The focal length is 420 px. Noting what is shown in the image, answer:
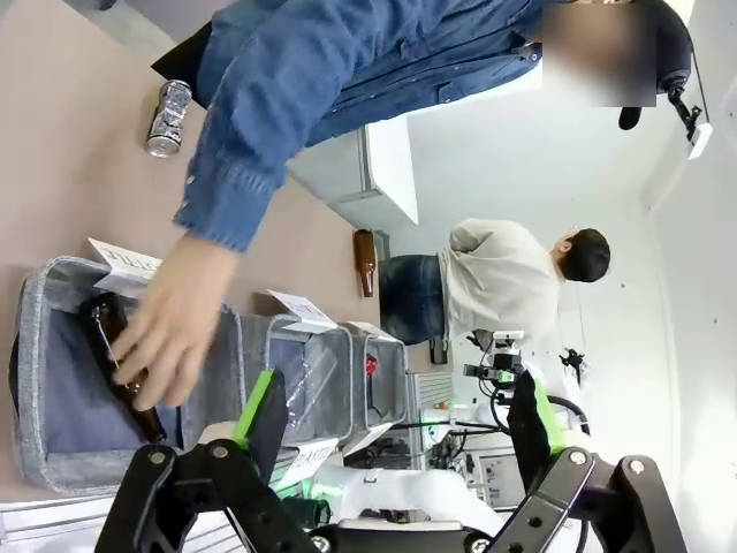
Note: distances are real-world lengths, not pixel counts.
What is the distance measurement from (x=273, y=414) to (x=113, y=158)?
50.4 centimetres

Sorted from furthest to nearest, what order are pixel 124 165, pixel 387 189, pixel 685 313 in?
pixel 685 313 > pixel 387 189 > pixel 124 165

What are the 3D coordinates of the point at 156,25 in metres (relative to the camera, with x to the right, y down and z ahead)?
(-0.824, -0.995, 1.256)

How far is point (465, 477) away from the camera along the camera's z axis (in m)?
2.63

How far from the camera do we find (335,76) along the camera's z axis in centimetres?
42.3

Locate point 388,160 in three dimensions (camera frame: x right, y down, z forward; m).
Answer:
(0.086, -0.525, 1.750)

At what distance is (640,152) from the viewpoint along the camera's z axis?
256.3 centimetres

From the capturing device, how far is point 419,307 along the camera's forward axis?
1.70 metres

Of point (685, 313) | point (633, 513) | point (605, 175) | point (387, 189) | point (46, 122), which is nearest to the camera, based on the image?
point (633, 513)

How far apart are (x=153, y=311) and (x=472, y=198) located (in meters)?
3.57

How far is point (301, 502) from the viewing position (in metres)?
0.93

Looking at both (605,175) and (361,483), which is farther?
(605,175)

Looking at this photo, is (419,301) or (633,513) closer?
(633,513)

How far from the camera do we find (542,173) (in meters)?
3.10

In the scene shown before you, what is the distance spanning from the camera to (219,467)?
0.316 ft

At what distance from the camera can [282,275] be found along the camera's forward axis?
83.6cm

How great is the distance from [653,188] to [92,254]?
143.00 inches

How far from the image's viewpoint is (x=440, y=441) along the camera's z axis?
2069 mm

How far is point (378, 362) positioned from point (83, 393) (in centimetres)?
86.5

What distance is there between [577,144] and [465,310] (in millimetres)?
1948

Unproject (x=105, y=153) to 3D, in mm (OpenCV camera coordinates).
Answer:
(-347, -170, 457)

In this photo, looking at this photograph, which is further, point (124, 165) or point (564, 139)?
point (564, 139)

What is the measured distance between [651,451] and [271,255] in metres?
3.53
